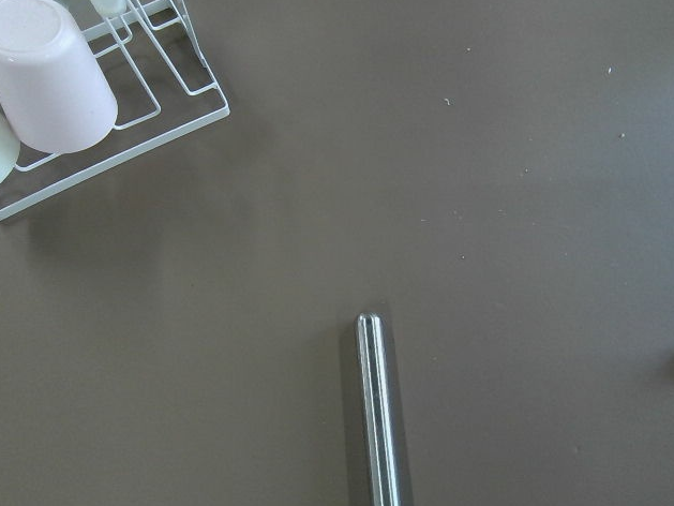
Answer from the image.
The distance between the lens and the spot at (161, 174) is 0.452 metres.
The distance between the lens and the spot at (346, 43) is 0.494 metres.
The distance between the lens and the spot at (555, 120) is 0.492 metres.
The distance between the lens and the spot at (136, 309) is 0.424 metres.
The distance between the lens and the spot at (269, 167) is 0.460 metres.
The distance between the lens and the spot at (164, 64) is 0.473 metres.
